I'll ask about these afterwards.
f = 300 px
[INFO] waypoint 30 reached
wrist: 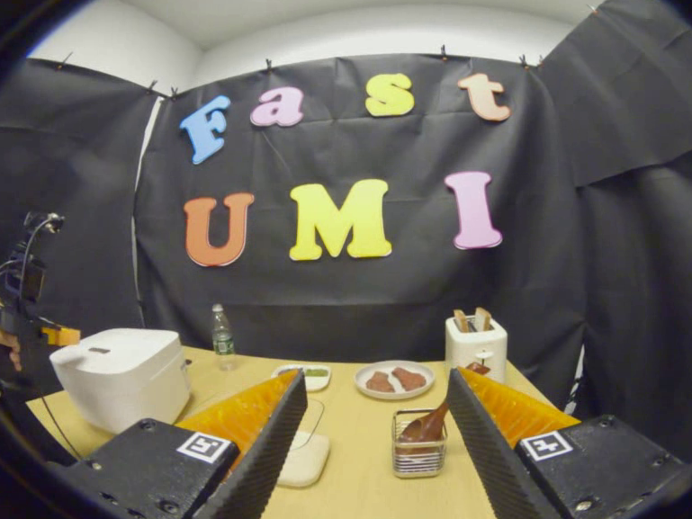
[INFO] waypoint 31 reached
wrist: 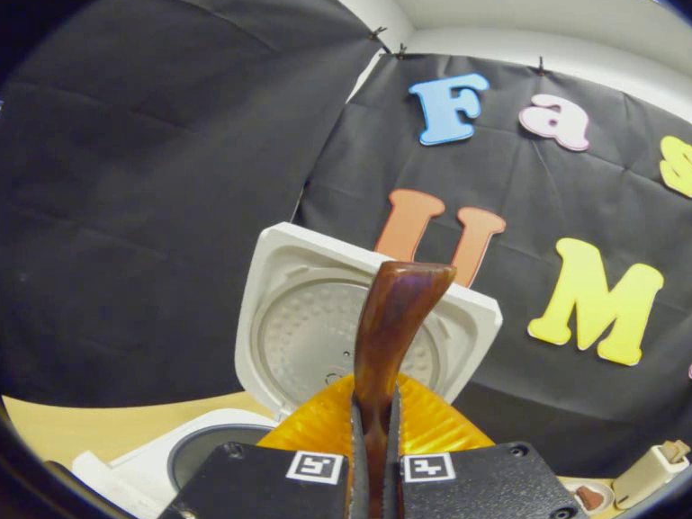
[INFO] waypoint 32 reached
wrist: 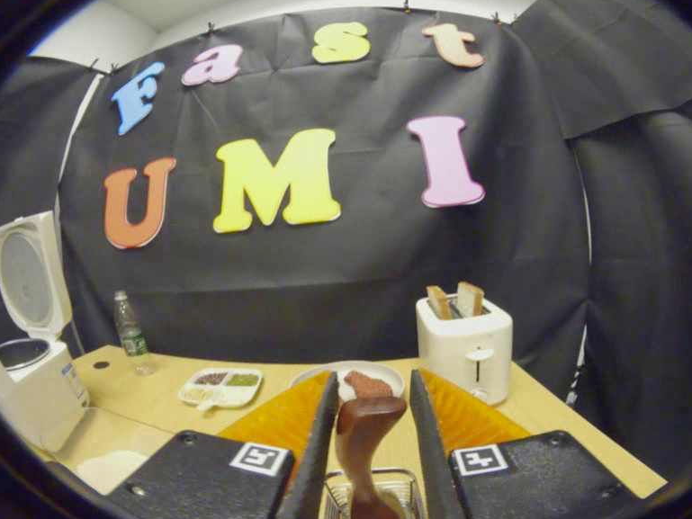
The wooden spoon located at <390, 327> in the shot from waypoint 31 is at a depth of 98 mm.
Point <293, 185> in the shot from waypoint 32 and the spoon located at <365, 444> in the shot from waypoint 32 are 715 mm apart.
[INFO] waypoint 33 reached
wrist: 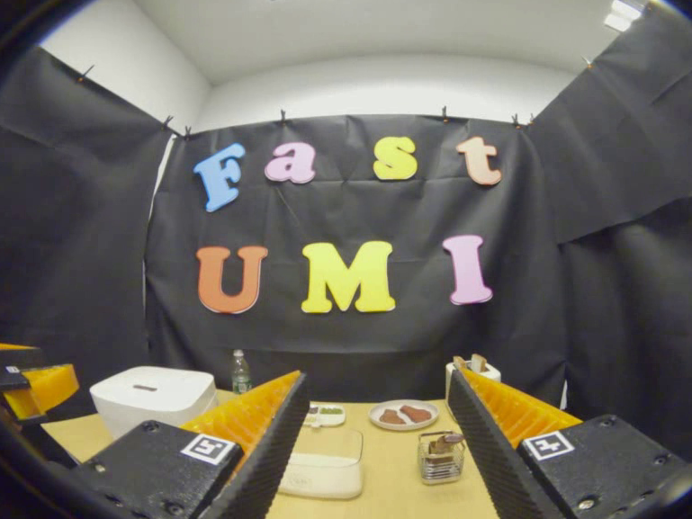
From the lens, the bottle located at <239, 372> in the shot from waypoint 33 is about 785 mm away.
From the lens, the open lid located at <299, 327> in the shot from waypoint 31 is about 241 mm away.
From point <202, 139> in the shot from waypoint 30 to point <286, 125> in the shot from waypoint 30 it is 396 mm.
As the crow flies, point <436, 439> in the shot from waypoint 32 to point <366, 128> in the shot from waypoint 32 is 803 mm.
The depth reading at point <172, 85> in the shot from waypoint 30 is 1131 mm.
